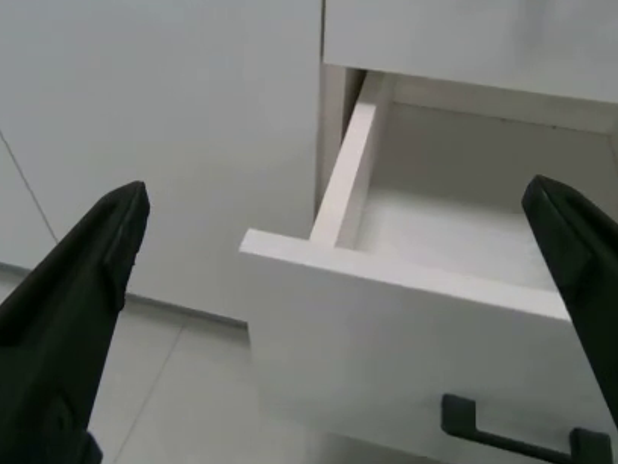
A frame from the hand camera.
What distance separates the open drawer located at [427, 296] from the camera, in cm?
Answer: Around 26.2 centimetres.
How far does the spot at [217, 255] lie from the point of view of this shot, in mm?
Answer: Around 612 millimetres.
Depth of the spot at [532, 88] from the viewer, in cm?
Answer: Around 38.7 centimetres.
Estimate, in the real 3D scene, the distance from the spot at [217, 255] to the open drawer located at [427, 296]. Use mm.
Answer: Around 393 millimetres.
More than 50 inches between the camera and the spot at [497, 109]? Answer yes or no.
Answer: No.
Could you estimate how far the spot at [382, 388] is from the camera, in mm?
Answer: Around 341 millimetres.
